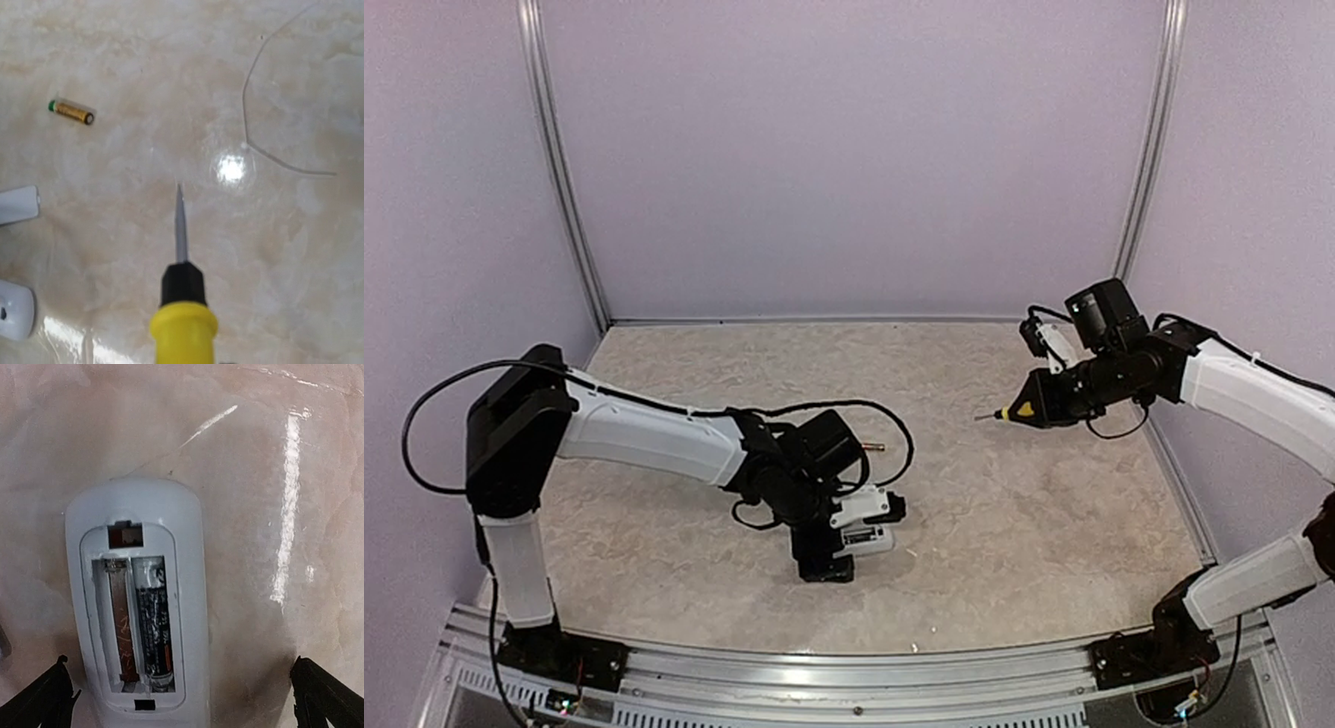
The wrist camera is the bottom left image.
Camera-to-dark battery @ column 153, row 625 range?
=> 7.9 centimeters.
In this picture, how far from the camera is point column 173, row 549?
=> 7.8 centimeters.
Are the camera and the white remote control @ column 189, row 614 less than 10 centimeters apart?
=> Yes.
